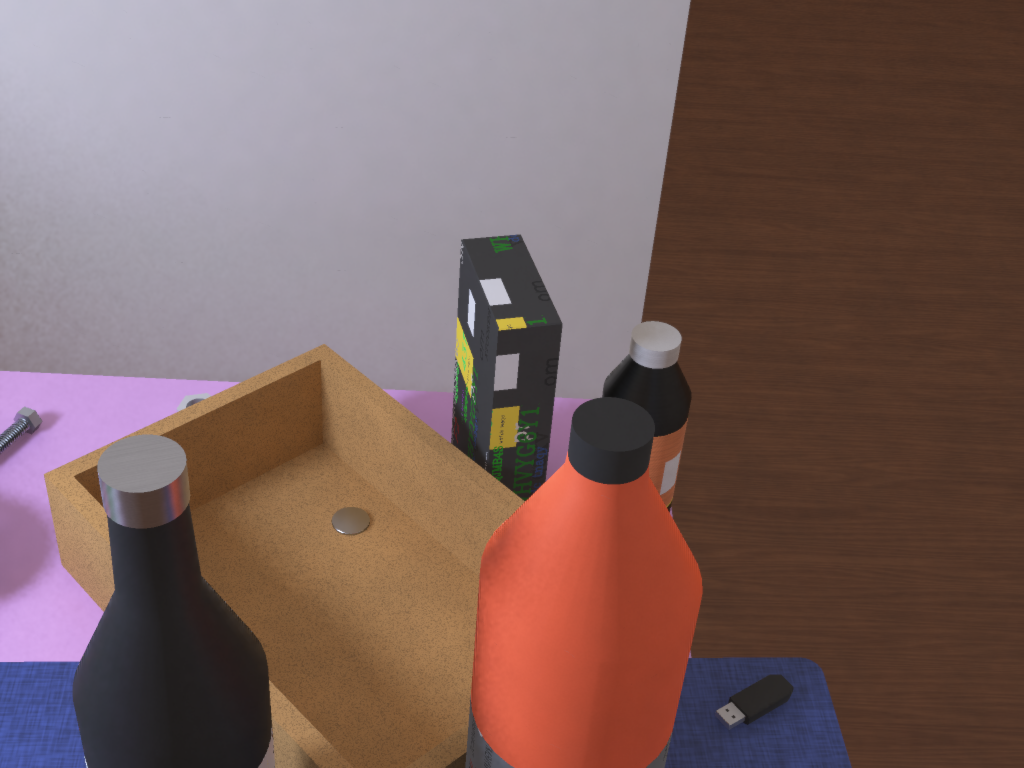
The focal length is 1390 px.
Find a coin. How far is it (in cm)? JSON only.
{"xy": [350, 521], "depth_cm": 88.2}
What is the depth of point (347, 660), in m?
0.80
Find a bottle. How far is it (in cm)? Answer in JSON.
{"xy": [585, 611], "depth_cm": 51.0}
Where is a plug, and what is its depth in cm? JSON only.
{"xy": [755, 701], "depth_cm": 78.7}
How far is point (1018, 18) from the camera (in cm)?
347.2
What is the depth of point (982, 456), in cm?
214.4
